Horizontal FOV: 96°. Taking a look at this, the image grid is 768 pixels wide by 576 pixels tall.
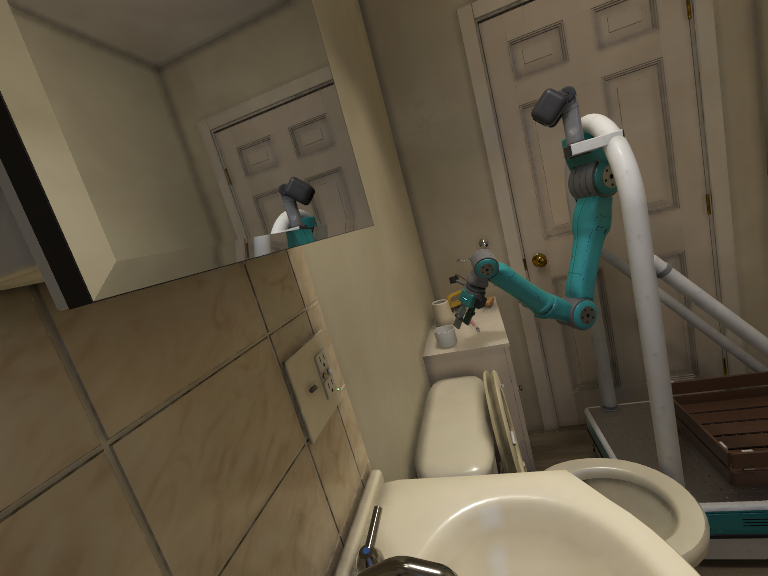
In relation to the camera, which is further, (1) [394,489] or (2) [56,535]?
(1) [394,489]

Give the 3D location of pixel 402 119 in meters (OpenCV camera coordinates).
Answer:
(0.090, -0.821, 1.686)

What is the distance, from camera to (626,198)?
90.5cm

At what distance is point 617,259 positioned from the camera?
1.410m

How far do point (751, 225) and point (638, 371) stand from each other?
30.94 inches

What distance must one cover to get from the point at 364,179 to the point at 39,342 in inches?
35.95

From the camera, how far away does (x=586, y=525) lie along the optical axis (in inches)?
17.94

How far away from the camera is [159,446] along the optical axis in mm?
270

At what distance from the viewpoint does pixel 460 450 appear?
33.48 inches

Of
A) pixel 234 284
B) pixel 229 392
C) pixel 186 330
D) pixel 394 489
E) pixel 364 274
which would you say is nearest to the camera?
pixel 186 330

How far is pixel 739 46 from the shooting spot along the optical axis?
1349mm

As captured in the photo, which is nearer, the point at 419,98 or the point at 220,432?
the point at 220,432

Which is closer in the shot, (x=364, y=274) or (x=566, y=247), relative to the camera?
(x=364, y=274)

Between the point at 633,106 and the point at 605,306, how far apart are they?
891 mm

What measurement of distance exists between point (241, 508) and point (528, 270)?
1.661 metres

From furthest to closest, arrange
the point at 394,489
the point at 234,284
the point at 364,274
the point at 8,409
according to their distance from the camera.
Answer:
the point at 364,274 → the point at 394,489 → the point at 234,284 → the point at 8,409

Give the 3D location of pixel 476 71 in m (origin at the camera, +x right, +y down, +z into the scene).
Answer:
(0.416, -0.975, 1.557)

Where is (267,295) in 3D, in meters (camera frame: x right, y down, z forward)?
(-0.150, 0.010, 0.445)

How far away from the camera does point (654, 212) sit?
155.0 centimetres

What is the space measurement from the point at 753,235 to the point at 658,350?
3.440 ft

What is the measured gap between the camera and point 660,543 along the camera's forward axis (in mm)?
400

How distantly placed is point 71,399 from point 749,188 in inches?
85.74

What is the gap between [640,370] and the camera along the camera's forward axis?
1719mm
